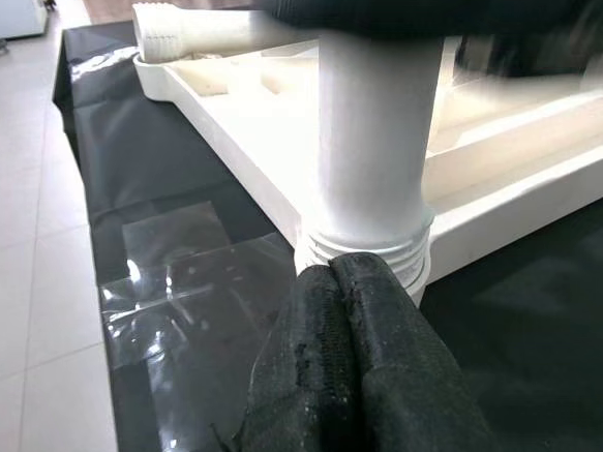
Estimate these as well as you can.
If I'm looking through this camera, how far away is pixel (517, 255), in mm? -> That's 208 mm.
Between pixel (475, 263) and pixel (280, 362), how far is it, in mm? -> Close to 168 mm.
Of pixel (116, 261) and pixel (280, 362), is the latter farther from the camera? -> no
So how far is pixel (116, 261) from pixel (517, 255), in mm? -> 212 mm or so.
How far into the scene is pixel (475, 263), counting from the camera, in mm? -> That's 205 mm.
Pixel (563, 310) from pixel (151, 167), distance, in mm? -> Approximately 267 mm.
